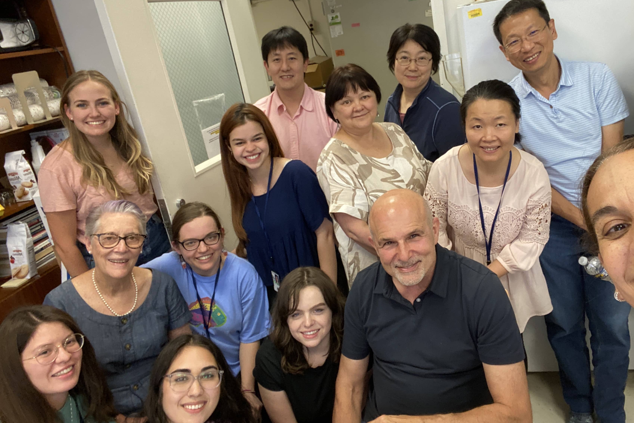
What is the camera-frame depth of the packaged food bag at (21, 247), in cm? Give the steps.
Opposite edges: (17, 223), (24, 278)
Physical size parallel to the image plane ≈ 28.7 cm
Size in the image = √((24 − 17)² + (278 − 223)²) = 55 px
Focal length ≈ 450 px
Distance from the camera = focal length × physical size ÷ size in the image = 450 × 28.7 ÷ 55 = 234.8 cm
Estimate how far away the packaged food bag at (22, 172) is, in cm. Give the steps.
Opposite edges: (12, 151), (30, 200)
Physical size parallel to the image plane ≈ 28.5 cm
Size in the image = √((30 − 12)² + (200 − 151)²) = 52 px
Distance from the camera = focal length × physical size ÷ size in the image = 450 × 28.5 ÷ 52 = 246.6 cm
